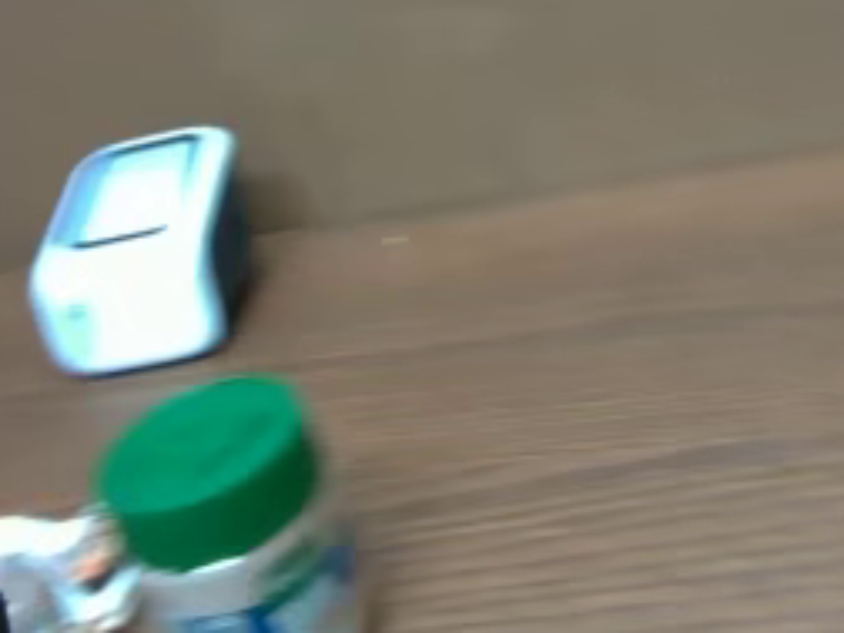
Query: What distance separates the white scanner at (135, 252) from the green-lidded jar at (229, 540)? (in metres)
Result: 0.279 metres.
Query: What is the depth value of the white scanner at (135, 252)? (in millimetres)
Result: 548 millimetres.
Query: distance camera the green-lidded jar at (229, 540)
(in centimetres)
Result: 30.9 centimetres.
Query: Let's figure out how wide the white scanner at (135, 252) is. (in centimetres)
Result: 9.6 centimetres.
